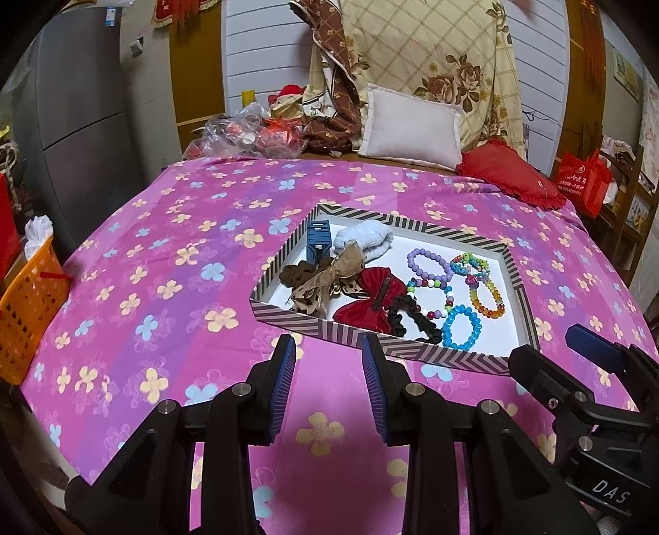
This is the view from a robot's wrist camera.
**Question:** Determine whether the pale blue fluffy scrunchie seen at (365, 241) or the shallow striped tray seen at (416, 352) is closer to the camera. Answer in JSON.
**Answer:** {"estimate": "shallow striped tray"}

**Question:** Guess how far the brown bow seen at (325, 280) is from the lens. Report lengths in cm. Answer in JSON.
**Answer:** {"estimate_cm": 26.3}

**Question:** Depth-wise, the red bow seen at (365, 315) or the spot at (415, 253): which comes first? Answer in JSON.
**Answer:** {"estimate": "red bow seen at (365, 315)"}

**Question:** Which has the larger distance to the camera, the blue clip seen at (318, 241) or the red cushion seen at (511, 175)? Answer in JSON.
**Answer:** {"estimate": "red cushion"}

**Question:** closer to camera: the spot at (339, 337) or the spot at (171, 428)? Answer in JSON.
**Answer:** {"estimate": "spot at (171, 428)"}

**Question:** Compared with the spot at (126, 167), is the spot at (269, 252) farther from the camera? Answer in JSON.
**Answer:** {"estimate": false}

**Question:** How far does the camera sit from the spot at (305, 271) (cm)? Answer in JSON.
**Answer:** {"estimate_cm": 31.1}

